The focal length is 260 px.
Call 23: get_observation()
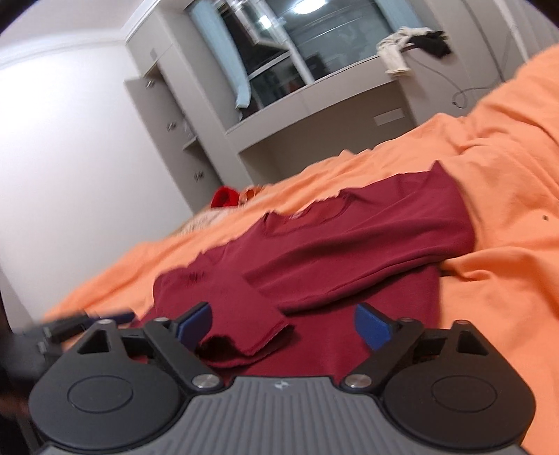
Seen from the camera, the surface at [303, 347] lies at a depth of 0.17 m.
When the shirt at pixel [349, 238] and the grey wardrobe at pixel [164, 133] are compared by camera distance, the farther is the grey wardrobe.
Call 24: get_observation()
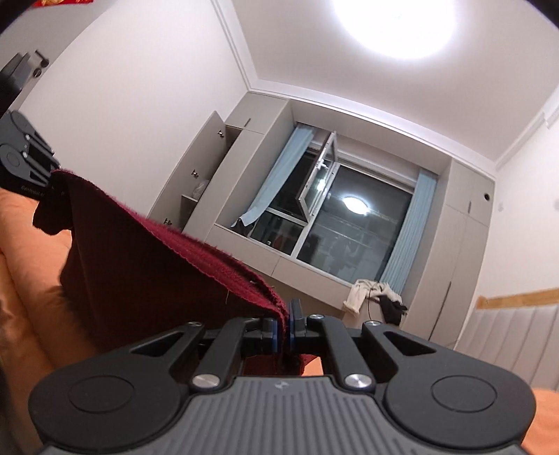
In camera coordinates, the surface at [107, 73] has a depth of 1.18 m.
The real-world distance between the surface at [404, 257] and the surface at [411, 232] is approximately 0.27 m.
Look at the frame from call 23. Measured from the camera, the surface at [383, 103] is 1.87 m away.
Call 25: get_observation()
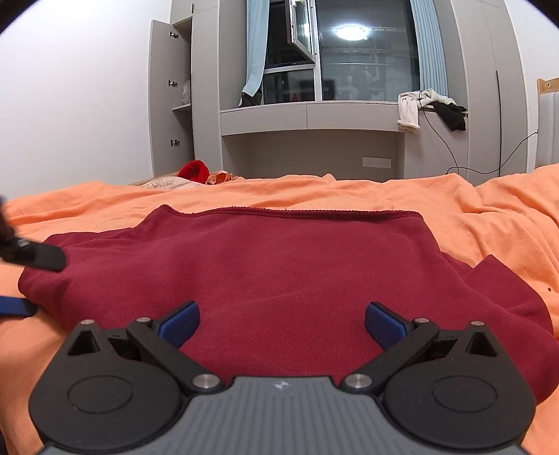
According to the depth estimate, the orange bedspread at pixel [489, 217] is 0.28 m from the camera.
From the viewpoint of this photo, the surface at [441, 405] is 0.04 m away.
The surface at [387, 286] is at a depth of 0.18 m.
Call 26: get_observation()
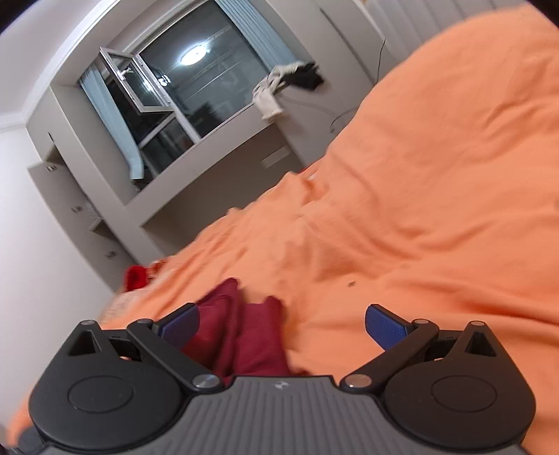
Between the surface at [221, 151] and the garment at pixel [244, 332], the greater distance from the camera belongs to the surface at [221, 151].
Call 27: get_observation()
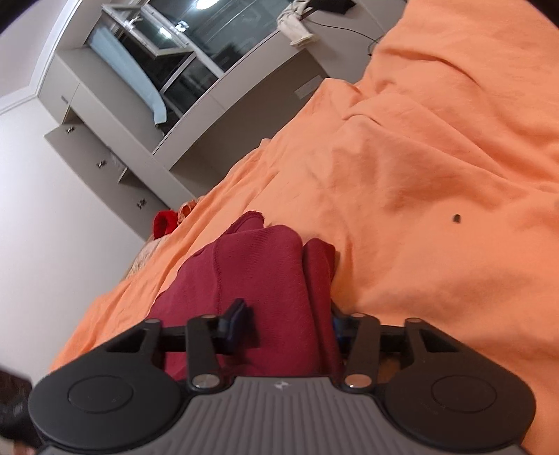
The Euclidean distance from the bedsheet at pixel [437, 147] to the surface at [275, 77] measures 2.12 m.
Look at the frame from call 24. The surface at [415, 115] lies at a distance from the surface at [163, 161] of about 2.51 m.
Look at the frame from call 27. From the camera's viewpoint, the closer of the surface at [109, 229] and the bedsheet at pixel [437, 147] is the bedsheet at pixel [437, 147].
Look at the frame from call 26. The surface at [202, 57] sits 2.08 m from the camera.
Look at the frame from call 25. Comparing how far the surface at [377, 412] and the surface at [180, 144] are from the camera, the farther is the surface at [180, 144].
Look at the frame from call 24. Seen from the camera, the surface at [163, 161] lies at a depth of 2.10 m.
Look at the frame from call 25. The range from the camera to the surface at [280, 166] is 2.37 m.
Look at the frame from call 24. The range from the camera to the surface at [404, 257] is 2.41 m.
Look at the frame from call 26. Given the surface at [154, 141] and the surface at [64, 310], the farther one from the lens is the surface at [154, 141].
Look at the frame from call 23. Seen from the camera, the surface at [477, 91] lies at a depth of 1.11 m.
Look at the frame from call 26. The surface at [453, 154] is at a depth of 0.24 m.
